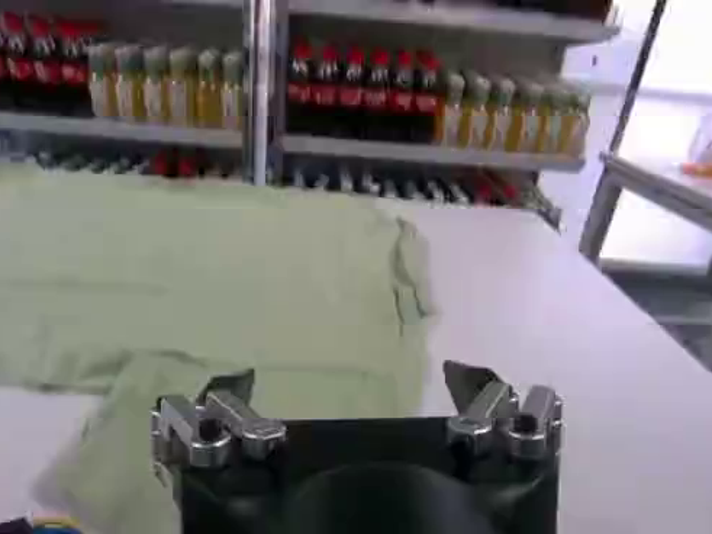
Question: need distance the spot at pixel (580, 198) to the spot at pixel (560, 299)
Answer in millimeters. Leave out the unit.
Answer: 1804

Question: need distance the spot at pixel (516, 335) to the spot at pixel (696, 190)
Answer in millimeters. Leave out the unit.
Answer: 813

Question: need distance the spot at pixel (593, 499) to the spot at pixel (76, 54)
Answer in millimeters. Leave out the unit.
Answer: 965

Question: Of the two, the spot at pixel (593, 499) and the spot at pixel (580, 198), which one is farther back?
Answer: spot at pixel (580, 198)

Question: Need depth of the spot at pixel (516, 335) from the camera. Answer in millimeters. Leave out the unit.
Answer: 351

